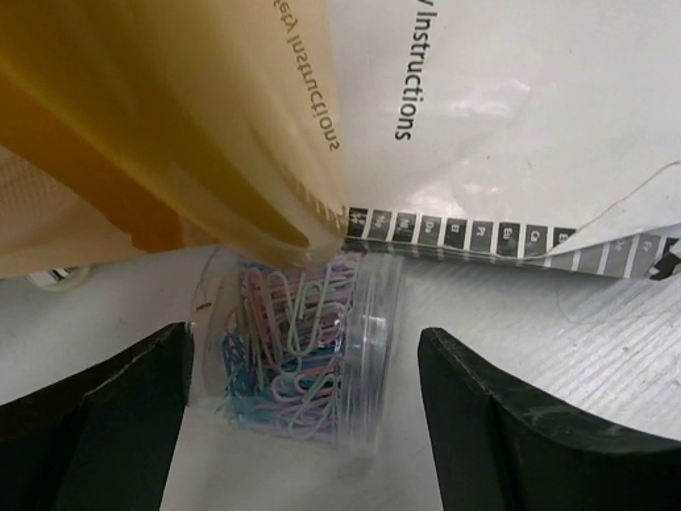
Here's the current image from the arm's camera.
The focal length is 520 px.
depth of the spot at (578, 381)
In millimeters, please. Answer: 169 millimeters.
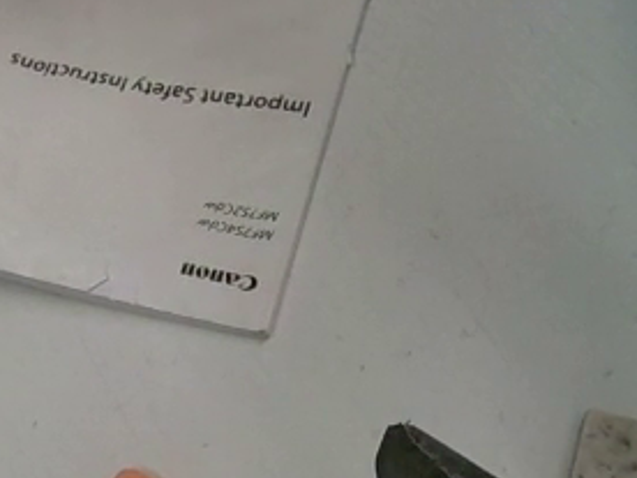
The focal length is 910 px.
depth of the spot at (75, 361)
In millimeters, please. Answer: 337 millimeters.
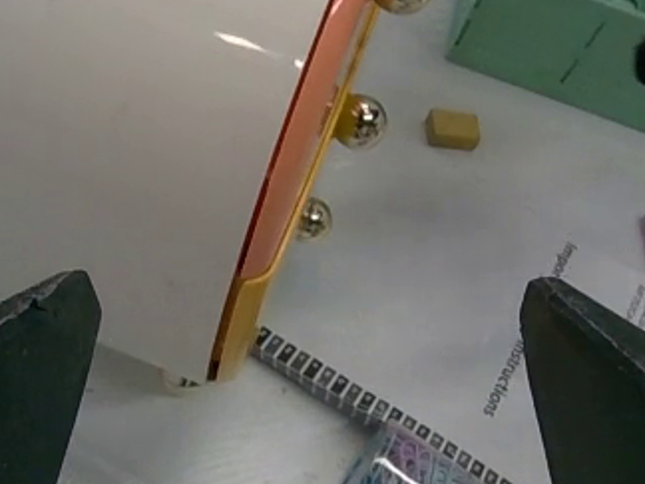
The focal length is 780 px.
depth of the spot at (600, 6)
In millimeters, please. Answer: 488 millimeters.
